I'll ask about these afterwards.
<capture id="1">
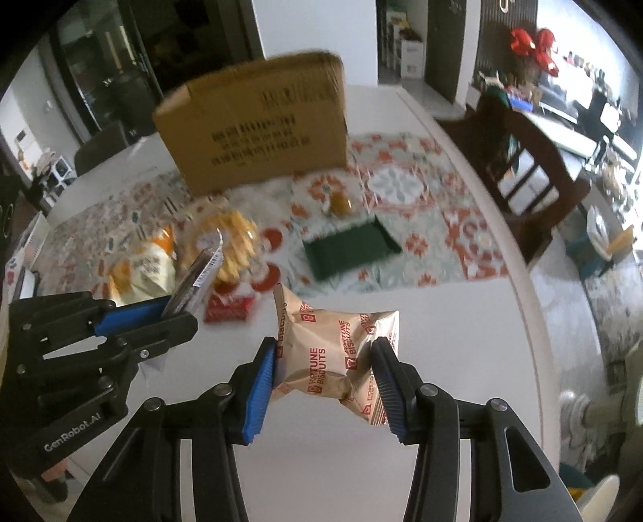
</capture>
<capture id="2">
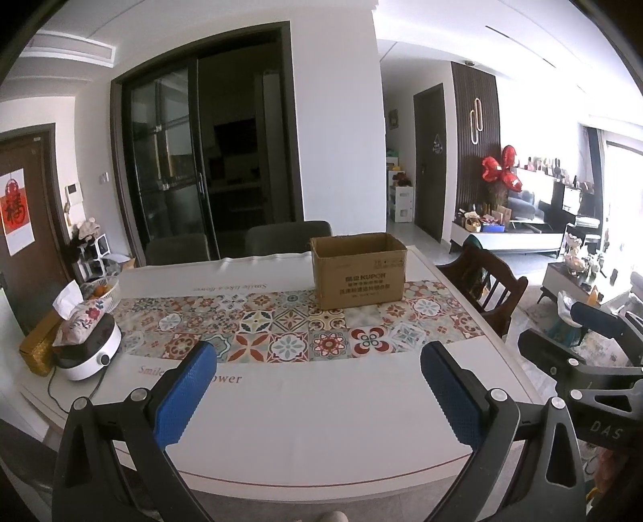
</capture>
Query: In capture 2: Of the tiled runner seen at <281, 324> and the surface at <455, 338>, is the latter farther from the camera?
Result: no
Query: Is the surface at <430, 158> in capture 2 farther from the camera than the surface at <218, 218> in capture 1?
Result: yes
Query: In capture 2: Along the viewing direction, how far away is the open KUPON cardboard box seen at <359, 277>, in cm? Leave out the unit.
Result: 59.9
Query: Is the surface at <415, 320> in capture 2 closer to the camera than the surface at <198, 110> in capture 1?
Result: no
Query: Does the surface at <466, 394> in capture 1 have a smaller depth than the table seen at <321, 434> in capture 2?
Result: yes
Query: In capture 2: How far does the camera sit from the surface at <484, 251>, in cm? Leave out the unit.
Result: 76.9
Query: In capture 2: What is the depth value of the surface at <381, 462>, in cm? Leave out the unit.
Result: 27.7
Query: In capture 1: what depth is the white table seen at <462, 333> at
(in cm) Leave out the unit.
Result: 20.1
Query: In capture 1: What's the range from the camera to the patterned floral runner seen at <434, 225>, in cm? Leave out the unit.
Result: 26.2
